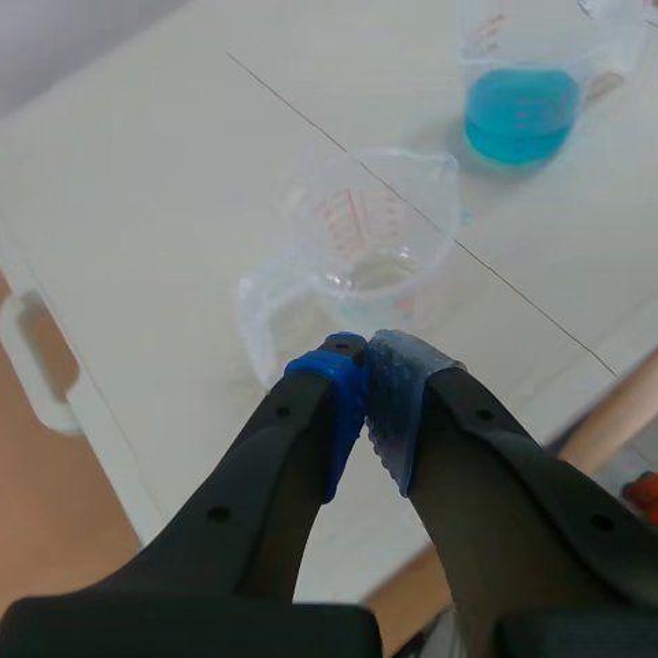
object width the blue solution: 2.9 in.
measured depth of the blue solution: 13.4 in.
